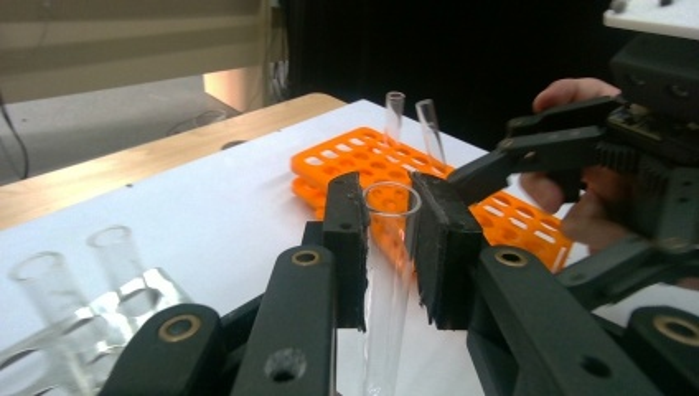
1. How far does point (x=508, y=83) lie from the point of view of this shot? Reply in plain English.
Point (x=508, y=83) has a depth from the camera of 101.8 cm.
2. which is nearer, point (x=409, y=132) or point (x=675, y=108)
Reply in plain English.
Between point (x=409, y=132) and point (x=675, y=108), the one that comes first in depth is point (x=675, y=108).
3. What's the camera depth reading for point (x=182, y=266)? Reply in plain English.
Point (x=182, y=266) appears at a camera distance of 28.4 cm.
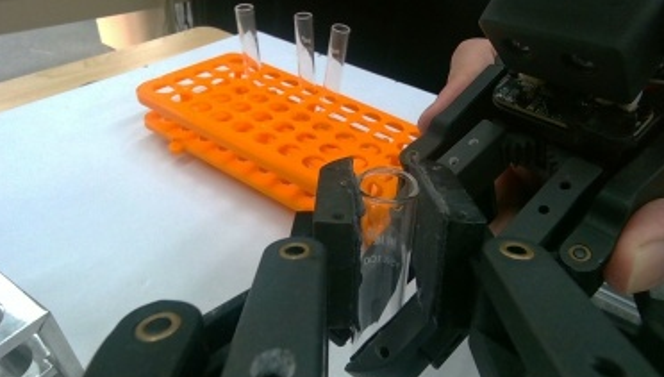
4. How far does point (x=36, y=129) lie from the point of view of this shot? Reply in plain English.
Point (x=36, y=129) has a depth from the camera of 34.9 cm.
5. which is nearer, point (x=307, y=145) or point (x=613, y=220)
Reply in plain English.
Between point (x=307, y=145) and point (x=613, y=220), the one that comes first in depth is point (x=613, y=220).
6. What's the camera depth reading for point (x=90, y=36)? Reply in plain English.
Point (x=90, y=36) appears at a camera distance of 210.4 cm.
